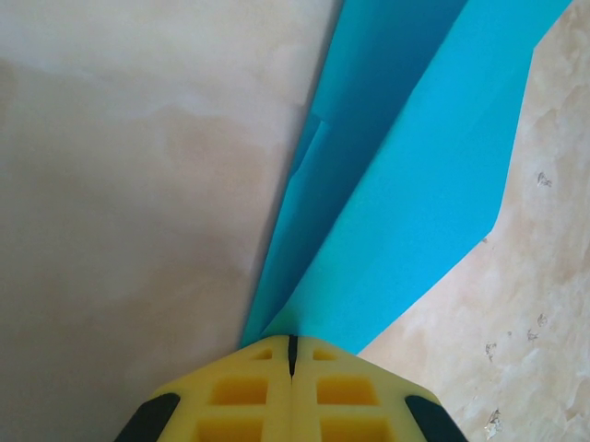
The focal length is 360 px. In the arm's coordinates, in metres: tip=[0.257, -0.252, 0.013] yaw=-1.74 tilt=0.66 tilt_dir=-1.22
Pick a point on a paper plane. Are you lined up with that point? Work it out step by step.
Paper plane: pixel (406, 166)
Where the gripper would land if lowered vertically: (286, 352)
Offset right in the image ~ 0.031 m
Offset up in the image ~ 0.049 m
Image right, in the arm's axes = (cos(yaw), sin(yaw)) = (cos(-1.74), sin(-1.74)) = (-0.168, -0.986)
Image up, in the arm's axes = (-sin(yaw), cos(yaw)) = (0.986, -0.168)
Move = offset right * image right + offset up * image up = 0.031 * (-0.168, -0.986) + 0.049 * (0.986, -0.168) = (0.043, -0.039) m
Goal = tip + move = (0.257, -0.252) + (0.043, -0.039) = (0.300, -0.291) m
Distance to move = sqrt(0.043**2 + (-0.039)**2) = 0.058 m
Lined up (within 0.02 m)? 0.058 >= 0.02, so no
